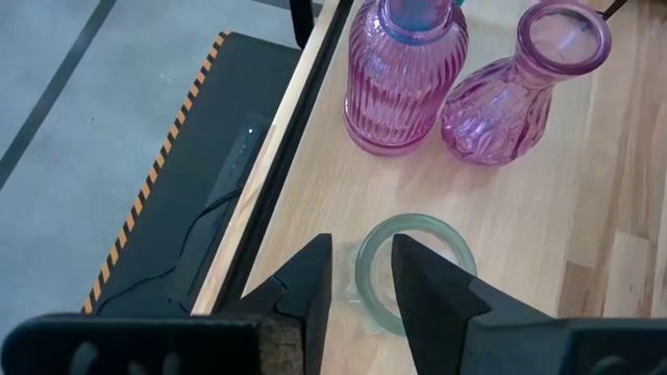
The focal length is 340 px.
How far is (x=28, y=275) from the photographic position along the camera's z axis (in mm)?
1199

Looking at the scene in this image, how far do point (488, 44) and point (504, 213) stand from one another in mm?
135

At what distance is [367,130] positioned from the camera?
22.0 centimetres

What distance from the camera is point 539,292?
215 mm

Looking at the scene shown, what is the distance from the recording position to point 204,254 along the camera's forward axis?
28.64 inches

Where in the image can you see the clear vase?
[367, 273]

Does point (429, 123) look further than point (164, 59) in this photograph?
No

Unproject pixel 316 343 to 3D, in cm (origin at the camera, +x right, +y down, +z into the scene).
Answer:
(-0.4, 3.3, 7.2)

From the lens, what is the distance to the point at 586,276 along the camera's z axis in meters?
0.355

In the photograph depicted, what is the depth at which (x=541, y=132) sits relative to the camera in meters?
0.191

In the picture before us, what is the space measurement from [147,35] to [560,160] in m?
1.721

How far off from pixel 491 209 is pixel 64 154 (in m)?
1.626

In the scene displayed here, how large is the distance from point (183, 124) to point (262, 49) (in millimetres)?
448

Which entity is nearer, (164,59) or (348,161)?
(348,161)

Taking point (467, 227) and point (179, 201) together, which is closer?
point (467, 227)

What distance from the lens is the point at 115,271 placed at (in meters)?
1.181

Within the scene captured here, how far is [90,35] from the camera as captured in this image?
1490 mm

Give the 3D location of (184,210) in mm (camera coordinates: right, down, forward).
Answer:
(-551, 74, 1230)
